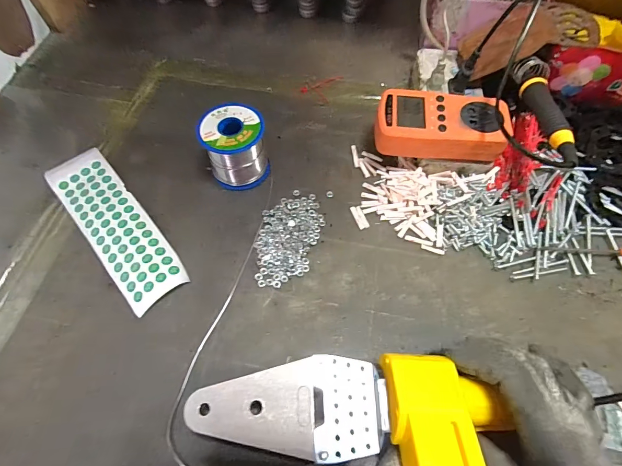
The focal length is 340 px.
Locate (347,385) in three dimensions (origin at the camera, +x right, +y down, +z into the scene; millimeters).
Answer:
(27, 115, 258)

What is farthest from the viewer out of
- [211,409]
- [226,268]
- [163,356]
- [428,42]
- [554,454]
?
[428,42]

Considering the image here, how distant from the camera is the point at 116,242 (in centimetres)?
33.8

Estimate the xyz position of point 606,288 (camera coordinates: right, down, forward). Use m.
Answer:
(0.282, 0.053, 0.327)

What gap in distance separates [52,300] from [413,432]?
32.7cm

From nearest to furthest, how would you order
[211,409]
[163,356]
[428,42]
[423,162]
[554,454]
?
[554,454], [211,409], [163,356], [423,162], [428,42]

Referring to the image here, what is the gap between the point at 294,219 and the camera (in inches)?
13.98

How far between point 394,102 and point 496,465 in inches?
12.30

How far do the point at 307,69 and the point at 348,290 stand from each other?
0.332 m

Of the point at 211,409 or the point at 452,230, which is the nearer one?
the point at 211,409

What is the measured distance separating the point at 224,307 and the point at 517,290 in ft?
0.914

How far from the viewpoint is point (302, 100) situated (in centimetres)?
44.9

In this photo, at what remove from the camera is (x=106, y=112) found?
1.472 feet

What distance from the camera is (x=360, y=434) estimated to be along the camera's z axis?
24.3 centimetres

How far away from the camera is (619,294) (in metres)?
0.324

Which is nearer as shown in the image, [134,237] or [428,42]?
[134,237]

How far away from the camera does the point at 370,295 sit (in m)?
0.322

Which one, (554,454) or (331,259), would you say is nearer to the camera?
(554,454)

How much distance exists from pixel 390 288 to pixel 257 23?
0.457 meters

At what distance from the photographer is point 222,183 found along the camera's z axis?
385 mm

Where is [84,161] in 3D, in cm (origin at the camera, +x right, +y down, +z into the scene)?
(-25.4, -8.1, 38.4)

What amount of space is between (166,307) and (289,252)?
0.124 m

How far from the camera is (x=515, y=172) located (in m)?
0.370
